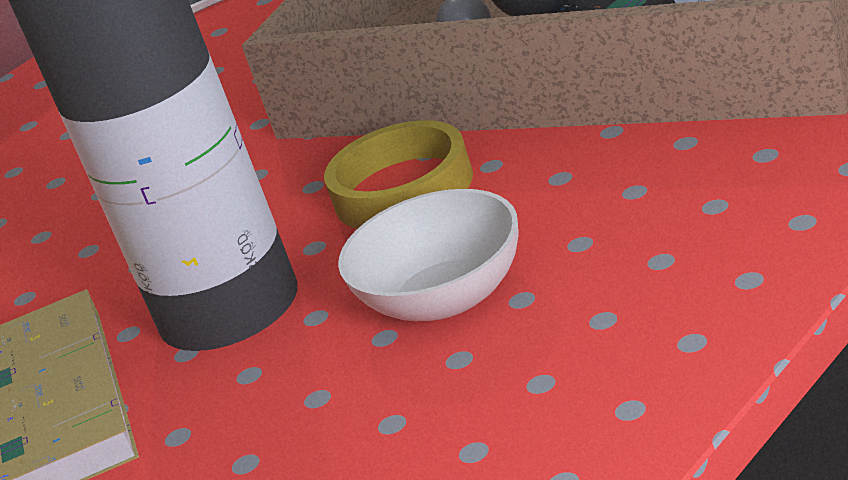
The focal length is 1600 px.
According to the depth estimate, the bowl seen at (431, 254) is 92 centimetres from the camera.
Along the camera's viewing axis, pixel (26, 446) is 85 centimetres out.
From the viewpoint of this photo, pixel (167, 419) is 87 centimetres away.
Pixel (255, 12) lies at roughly 134 centimetres from the camera.
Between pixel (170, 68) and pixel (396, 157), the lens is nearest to pixel (170, 68).
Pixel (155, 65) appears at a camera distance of 83 centimetres.
